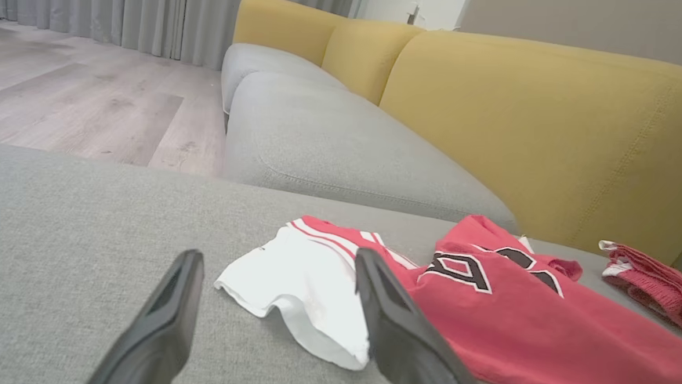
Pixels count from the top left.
Question: Which is nearer to us in this shot, the point at 582,240 or the point at 267,18?
Answer: point at 582,240

Question: Which is closest to the camera between the point at 8,10 and the point at 238,287?
Answer: point at 238,287

Question: Camera-to-point at 511,313 range, in inches? Digits only.
Answer: 11.0

Question: If I drew a straight line from the point at 267,18 to the point at 276,21, how long would it be, in inches? Digits only.
Answer: 2.5

Question: So how far is the point at 12,196 from the point at 582,240, in inches? Digits only.
Answer: 35.1

Question: The point at 12,196 — depth, in inches? Digits only.
Answer: 10.6

